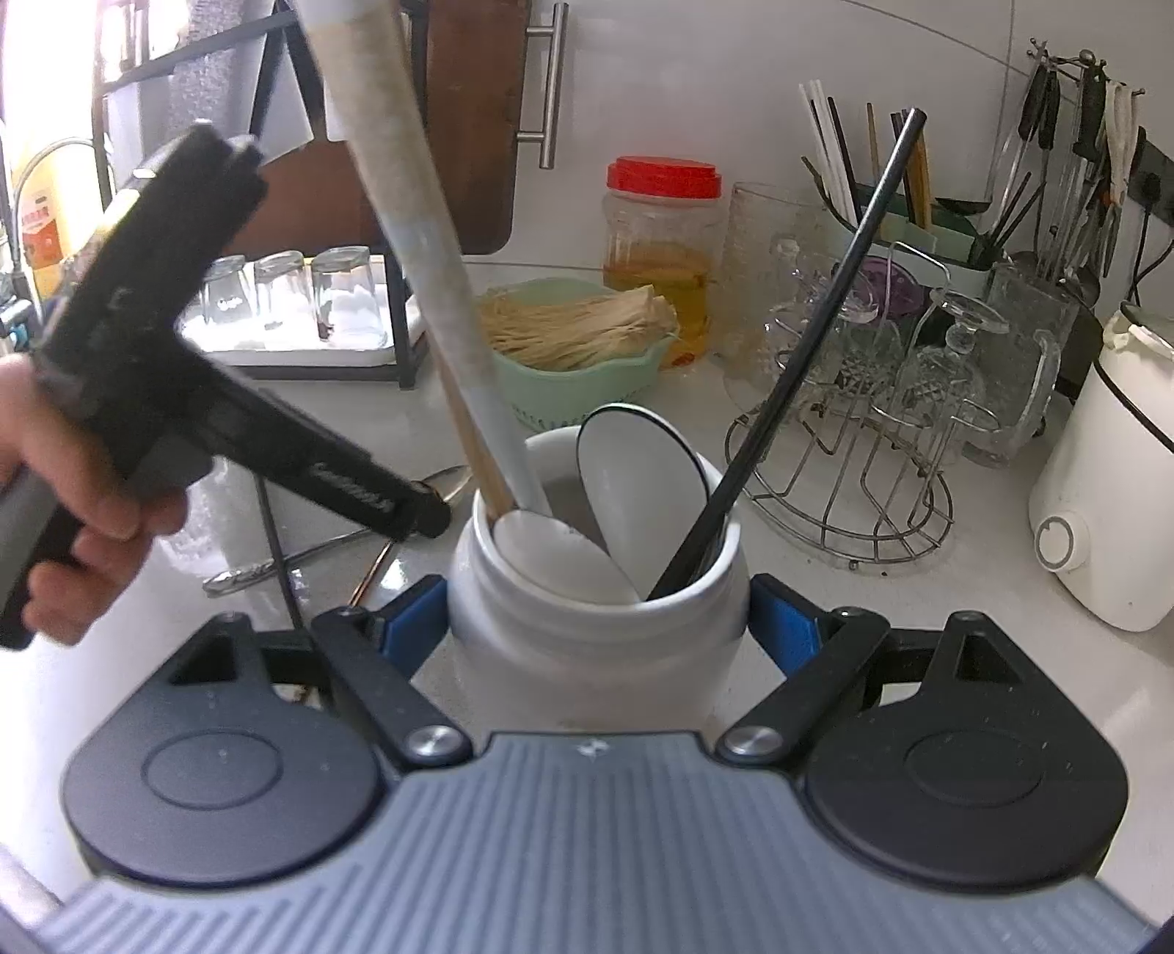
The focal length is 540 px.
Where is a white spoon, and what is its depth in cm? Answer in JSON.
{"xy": [548, 551], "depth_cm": 10.8}
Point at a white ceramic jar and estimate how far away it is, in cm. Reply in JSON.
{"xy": [544, 660], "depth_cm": 10.5}
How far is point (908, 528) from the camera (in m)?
0.310
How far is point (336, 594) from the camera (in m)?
0.250
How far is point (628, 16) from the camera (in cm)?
35.7
